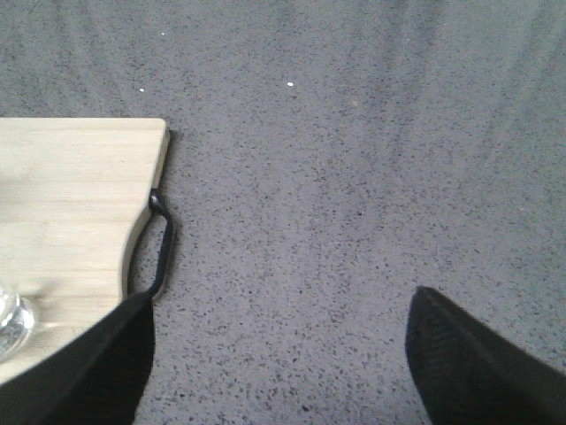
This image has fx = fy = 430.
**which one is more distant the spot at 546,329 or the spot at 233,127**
The spot at 233,127

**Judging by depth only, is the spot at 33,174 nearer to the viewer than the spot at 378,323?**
Nope

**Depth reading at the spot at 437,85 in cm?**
45.7 centimeters

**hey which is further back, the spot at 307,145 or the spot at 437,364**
The spot at 307,145

